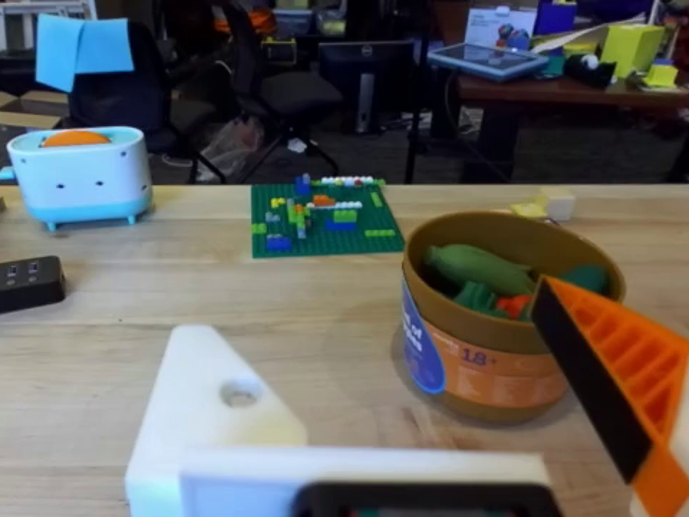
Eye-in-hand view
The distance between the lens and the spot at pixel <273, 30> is 3534 millimetres.
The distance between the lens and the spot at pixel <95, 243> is 530 millimetres.
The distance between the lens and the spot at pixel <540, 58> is 1584 millimetres.
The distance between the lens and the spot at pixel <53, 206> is 519 millimetres.
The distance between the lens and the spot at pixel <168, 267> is 501 millimetres.
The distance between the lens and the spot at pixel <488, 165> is 1675 millimetres.
